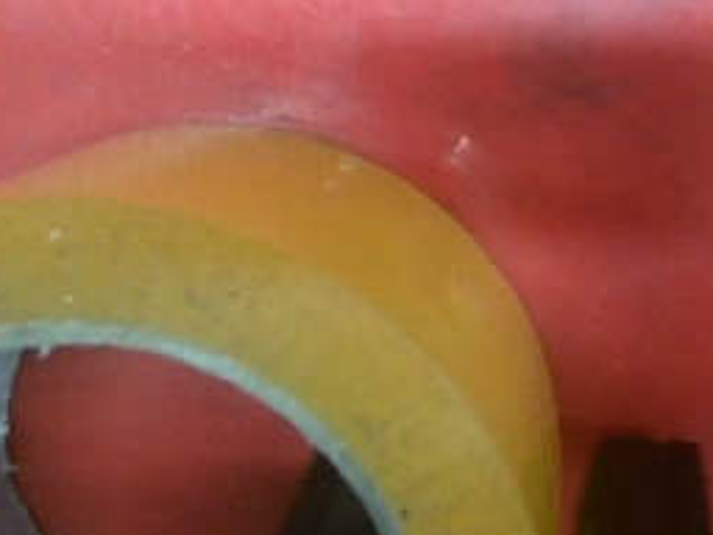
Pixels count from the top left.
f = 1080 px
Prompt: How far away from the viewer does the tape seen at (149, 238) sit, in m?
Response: 0.129

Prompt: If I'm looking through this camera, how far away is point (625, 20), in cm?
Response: 15.2

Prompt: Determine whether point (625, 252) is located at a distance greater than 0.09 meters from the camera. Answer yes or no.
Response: Yes.

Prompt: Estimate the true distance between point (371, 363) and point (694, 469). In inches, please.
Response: 1.9

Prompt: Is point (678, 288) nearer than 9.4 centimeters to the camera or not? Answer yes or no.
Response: No.

